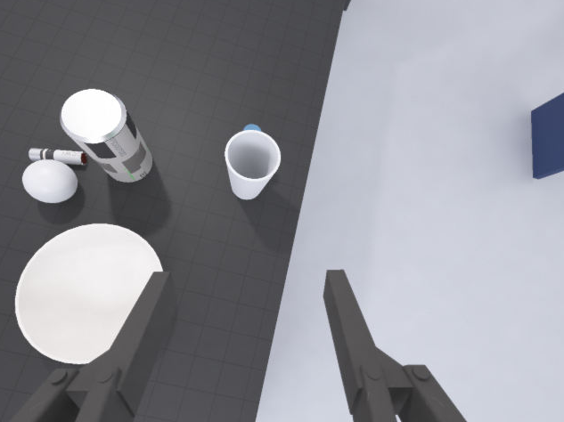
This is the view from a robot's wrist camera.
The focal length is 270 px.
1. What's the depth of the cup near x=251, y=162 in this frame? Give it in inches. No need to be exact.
16
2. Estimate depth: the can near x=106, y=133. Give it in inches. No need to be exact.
11
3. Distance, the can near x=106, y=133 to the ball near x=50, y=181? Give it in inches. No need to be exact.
5
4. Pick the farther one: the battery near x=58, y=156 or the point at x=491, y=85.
point at x=491, y=85
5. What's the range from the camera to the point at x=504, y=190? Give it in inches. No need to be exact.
56
